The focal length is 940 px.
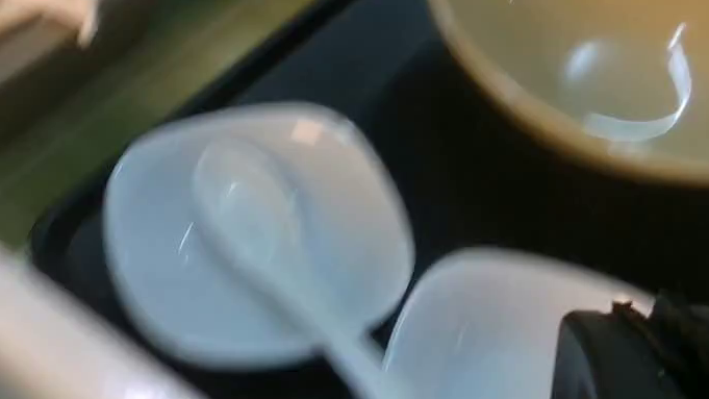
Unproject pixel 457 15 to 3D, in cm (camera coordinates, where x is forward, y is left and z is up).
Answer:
(45.2, -4.9, 8.9)

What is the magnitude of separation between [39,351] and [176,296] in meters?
0.150

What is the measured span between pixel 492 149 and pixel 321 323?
5.78 inches

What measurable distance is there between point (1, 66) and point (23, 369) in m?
0.165

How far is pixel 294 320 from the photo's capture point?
404 mm

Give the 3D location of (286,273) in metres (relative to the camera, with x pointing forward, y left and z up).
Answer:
(0.418, 0.030, -0.033)

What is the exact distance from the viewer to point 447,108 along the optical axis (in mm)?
500

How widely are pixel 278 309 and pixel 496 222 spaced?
0.121 m

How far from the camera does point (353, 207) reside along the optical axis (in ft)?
1.438

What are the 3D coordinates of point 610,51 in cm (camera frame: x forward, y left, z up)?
(52.5, -14.0, 8.2)

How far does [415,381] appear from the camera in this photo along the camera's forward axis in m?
0.385

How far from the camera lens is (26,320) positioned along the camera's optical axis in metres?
0.256

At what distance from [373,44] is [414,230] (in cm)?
12.5

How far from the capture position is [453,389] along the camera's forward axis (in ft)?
1.299

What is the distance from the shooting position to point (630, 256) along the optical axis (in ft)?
1.509

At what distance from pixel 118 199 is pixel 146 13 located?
0.381ft

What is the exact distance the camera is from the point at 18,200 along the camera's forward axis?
44.4 cm

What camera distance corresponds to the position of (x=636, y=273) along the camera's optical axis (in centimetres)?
45.5
